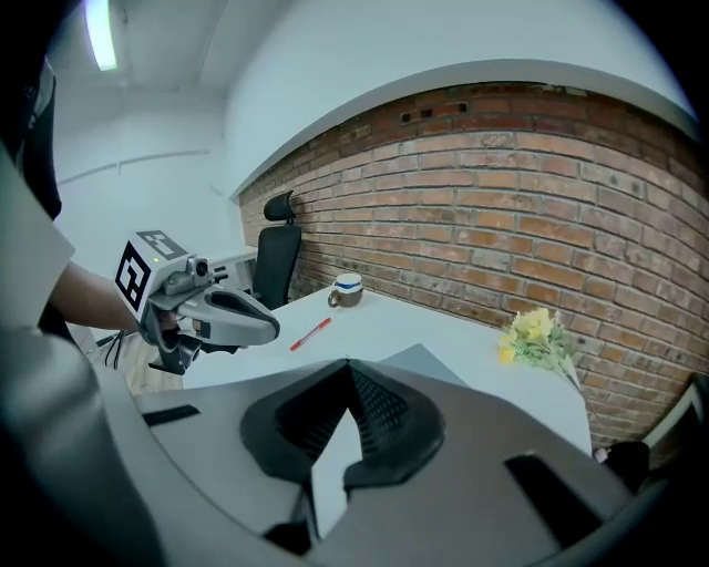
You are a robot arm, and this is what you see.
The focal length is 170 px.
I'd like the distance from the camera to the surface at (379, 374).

9 centimeters.

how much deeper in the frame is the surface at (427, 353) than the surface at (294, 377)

24 centimeters.

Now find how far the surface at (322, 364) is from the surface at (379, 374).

4 centimeters.

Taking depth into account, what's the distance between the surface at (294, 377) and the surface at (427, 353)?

32 centimeters.

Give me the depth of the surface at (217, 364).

29 centimeters.

